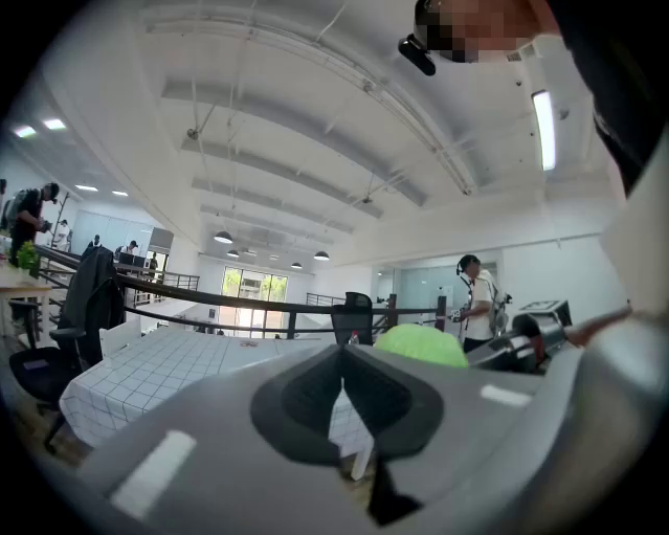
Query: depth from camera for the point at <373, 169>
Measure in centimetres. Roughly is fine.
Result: Maybe 288 cm.
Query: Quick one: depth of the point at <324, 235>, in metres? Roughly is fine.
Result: Approximately 6.34 m.
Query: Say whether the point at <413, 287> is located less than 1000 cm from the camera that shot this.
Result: Yep.
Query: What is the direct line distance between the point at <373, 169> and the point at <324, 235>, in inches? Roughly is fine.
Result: 147 in or so.
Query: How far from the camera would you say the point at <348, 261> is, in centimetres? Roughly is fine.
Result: Roughly 580 cm from the viewpoint.
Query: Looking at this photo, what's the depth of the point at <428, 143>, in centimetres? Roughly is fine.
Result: Estimated at 198 cm.
